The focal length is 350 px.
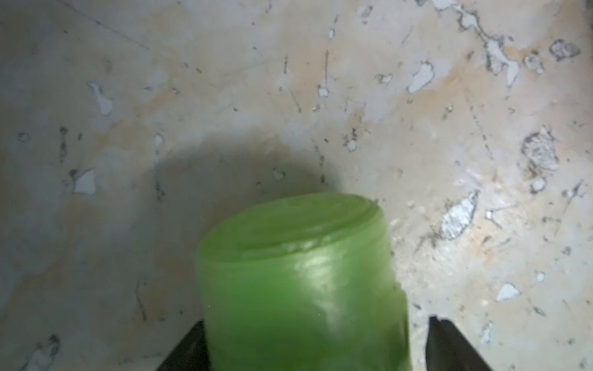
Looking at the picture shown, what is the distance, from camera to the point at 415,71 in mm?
109

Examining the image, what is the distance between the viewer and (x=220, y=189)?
115 mm

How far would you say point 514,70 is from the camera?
0.109 m

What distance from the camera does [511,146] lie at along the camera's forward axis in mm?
113

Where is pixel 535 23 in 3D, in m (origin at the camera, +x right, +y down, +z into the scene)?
(0.081, -0.051, 0.106)

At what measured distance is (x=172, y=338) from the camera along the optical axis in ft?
0.399

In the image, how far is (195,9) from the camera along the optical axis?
10.6cm

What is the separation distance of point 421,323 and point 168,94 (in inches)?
4.26

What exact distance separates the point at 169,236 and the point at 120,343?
0.034m

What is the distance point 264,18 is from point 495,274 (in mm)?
112

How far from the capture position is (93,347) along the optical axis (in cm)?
12.2

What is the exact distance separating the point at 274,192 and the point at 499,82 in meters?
0.083

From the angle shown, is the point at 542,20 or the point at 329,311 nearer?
the point at 329,311

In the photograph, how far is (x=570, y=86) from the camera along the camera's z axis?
11.0cm

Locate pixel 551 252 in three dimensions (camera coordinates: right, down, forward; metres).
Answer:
(0.090, 0.022, 0.118)

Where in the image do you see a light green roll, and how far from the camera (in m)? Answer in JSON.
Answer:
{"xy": [308, 313], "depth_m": 0.076}

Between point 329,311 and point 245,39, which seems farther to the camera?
point 245,39
